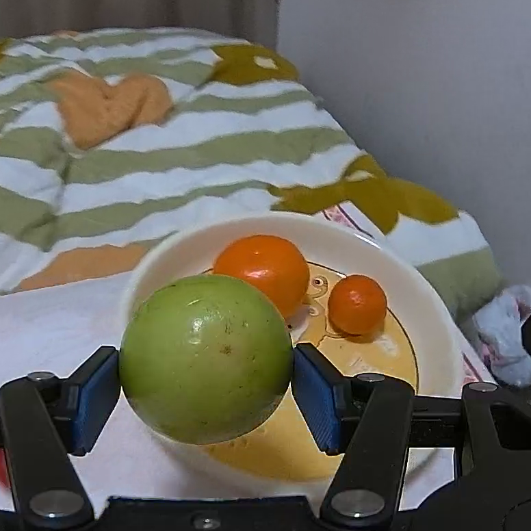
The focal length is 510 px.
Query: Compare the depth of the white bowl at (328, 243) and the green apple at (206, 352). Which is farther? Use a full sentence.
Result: Between the white bowl at (328, 243) and the green apple at (206, 352), the object deeper in the scene is the white bowl.
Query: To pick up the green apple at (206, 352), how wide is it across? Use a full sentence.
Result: The breadth of the green apple at (206, 352) is about 4.7 cm.
